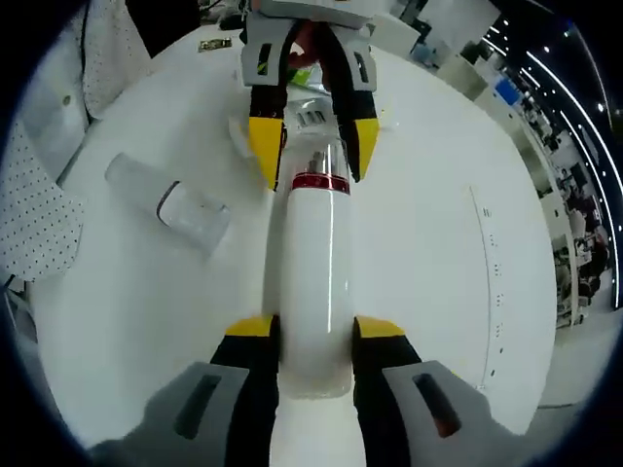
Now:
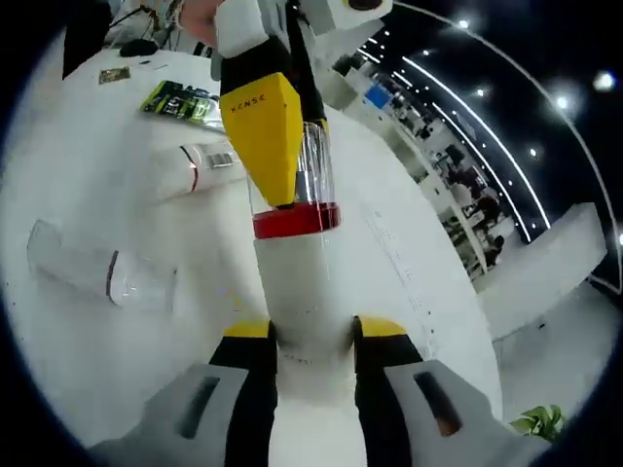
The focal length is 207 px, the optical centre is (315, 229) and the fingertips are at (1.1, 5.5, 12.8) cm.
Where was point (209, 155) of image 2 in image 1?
[299, 112]
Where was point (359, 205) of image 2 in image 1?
[469, 197]
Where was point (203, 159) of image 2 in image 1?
[295, 116]
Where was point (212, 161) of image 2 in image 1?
[303, 118]
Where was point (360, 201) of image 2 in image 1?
[473, 194]
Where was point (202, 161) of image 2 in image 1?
[294, 118]
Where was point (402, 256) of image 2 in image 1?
[500, 273]
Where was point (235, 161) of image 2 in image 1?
[327, 119]
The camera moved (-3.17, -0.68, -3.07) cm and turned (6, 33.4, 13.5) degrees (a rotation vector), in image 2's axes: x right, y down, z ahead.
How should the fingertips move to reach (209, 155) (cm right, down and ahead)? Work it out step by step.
Same point in image 1: (299, 112)
Lens distortion: too large to triangulate
Depth ≈ 15.8 cm
Right of the camera ≈ -9.4 cm
Down from the camera ≈ -6.6 cm
From the fingertips = (right, down, depth) - fingertips = (-9.4, -6.6, 15.8) - (1.1, 5.5, 12.8) = (-10.5, -12.1, 3.0) cm
If I closed now, would that point be between the fingertips? no
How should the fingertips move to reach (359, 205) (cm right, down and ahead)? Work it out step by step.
Same point in image 1: (469, 197)
Lens distortion: too large to triangulate
Depth ≈ 34.4 cm
Right of the camera ≈ 7.5 cm
Down from the camera ≈ -4.0 cm
From the fingertips = (right, down, depth) - fingertips = (7.5, -4.0, 34.4) - (1.1, 5.5, 12.8) = (6.4, -9.5, 21.6) cm
If I closed now, would that point be between the fingertips? no
